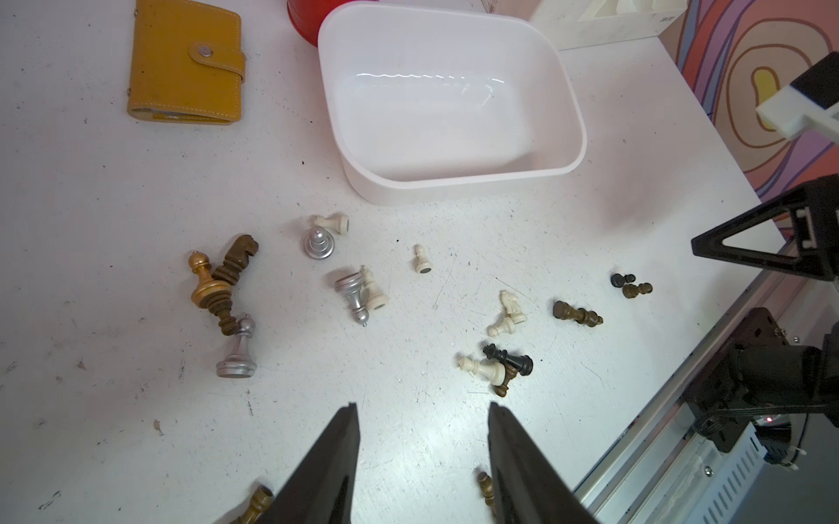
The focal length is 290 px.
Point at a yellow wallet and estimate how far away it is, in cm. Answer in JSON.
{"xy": [188, 59], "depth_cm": 24.5}
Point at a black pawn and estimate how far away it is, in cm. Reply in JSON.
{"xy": [522, 363], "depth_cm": 27.1}
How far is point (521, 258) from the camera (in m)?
0.314
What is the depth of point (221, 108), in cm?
24.6
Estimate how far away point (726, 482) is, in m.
0.318
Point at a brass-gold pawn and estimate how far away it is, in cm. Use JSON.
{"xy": [211, 295], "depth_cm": 21.0}
